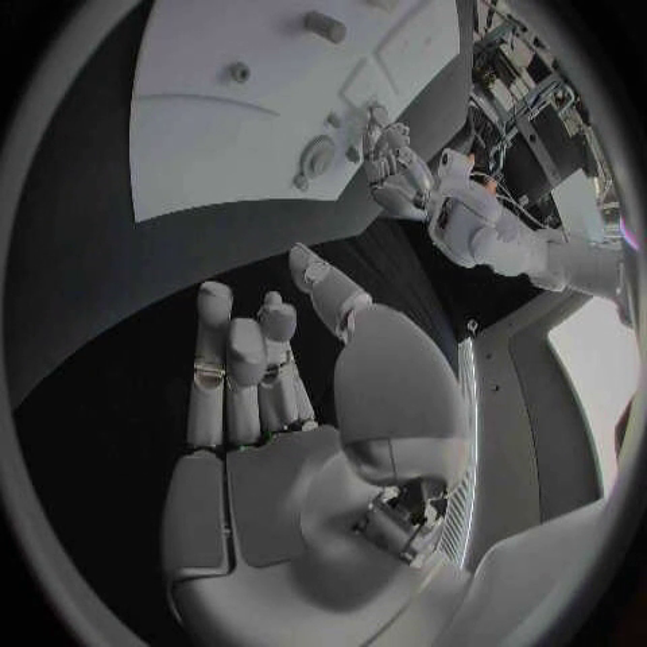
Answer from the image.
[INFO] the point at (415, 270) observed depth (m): 2.236
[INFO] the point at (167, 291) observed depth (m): 0.227
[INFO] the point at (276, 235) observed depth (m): 0.362
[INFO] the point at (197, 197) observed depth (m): 0.160
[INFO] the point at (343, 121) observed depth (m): 0.201
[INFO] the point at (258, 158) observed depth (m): 0.176
